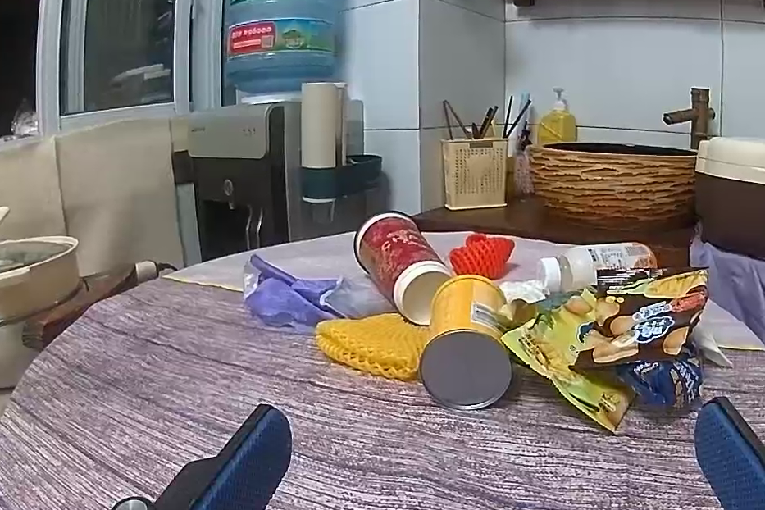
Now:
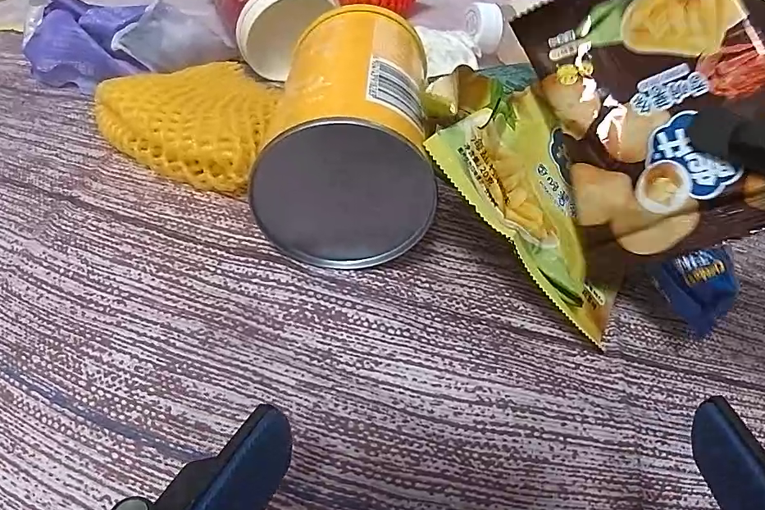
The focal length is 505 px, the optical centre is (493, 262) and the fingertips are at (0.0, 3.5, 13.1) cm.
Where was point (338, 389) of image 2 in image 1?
[466, 452]
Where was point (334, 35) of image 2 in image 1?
[452, 294]
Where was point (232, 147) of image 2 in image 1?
[405, 355]
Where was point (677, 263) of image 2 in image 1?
[635, 370]
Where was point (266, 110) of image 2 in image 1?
[420, 338]
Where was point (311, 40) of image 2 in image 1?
[440, 299]
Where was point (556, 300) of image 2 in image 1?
[583, 410]
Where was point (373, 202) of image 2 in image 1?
[482, 372]
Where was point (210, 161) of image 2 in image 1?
[394, 362]
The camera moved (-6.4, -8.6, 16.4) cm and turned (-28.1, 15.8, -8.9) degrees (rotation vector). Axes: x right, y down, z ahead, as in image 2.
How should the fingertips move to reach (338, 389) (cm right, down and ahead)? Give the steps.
Match in image 1: (466, 452)
Lens distortion: small
Without the rotation = (466, 452) rotated by (28.1, -15.8, 8.9) degrees = (314, 181)
Shift in y = 181 − 389 = -208 px
Pixels from centre = 181 − 262 = -81 px
Depth = (focal length × move down − pixels from centre × move ahead) ÷ shift = (505 × (-8.6) − (-81) × 16.4) ÷ (-208) = (-4343 − (-1328.4)) ÷ (-208) = -3014.6 ÷ (-208) = 14.5 cm
Right of the camera ≈ -4.7 cm
Down from the camera ≈ 3.8 cm
From the fingertips = (right, down, depth) − fingertips = (-4.7, 3.8, 14.5) − (0.0, 3.5, 13.1) = (-4.7, 0.3, 1.4) cm
If I closed now, would that point be between the fingertips? maybe
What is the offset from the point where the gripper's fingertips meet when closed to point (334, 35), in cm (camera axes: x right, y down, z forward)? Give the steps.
Match in image 1: (452, 294)
Lens distortion: too large to triangulate
Depth by eye ≈ 19.4 cm
Right of the camera ≈ -6.9 cm
Down from the camera ≈ -9.8 cm
From the fingertips = (right, down, depth) − fingertips = (-6.9, -9.8, 19.4) − (0.0, 3.5, 13.1) = (-6.9, -13.3, 6.3) cm
If I closed now, would that point be between the fingertips? no
